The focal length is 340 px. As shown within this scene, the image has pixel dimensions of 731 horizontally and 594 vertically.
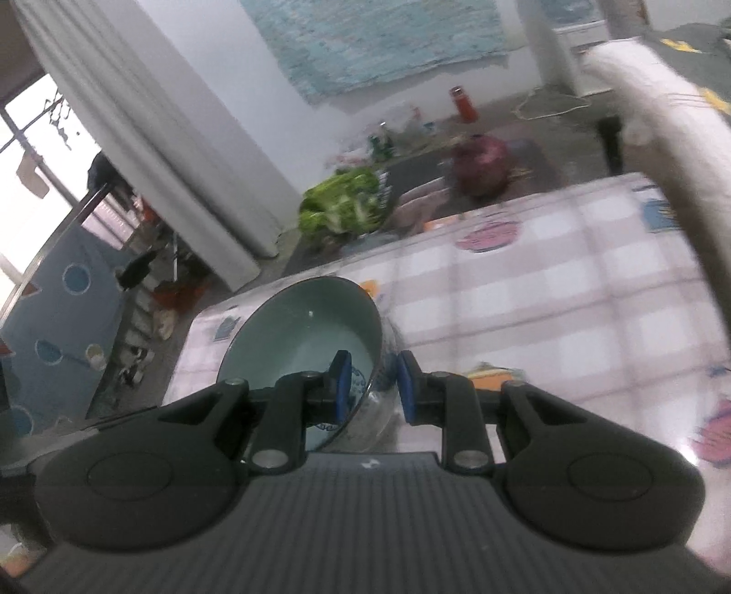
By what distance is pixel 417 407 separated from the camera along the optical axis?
89 mm

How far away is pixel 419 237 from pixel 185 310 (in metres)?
2.141

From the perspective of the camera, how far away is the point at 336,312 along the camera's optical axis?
0.190 m

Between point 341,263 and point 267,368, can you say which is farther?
point 341,263

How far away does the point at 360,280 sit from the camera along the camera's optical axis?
41.8 cm

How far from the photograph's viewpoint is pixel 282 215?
1.813m

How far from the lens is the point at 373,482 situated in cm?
5.0

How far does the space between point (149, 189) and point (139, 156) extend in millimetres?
175

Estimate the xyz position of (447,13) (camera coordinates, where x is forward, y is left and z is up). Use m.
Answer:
(1.296, -0.384, 1.308)

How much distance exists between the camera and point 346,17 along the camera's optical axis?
4.638 ft

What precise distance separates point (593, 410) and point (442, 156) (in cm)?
54.4

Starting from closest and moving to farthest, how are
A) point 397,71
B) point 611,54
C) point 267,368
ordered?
point 267,368, point 611,54, point 397,71

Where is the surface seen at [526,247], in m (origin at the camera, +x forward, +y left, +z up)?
(0.310, -0.152, 0.028)

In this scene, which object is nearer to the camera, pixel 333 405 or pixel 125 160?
pixel 333 405

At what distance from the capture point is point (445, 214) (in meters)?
0.502

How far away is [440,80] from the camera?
1.586 m

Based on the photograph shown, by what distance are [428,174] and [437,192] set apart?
73mm

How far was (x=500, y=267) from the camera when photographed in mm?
313

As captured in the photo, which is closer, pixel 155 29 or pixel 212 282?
pixel 155 29

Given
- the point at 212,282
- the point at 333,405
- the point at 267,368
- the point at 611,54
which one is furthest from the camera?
the point at 212,282

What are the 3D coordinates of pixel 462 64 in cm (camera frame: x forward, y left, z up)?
(148.8, -47.6, 110.4)

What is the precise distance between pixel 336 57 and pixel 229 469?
78.17 inches

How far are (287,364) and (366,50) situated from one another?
72.55 inches
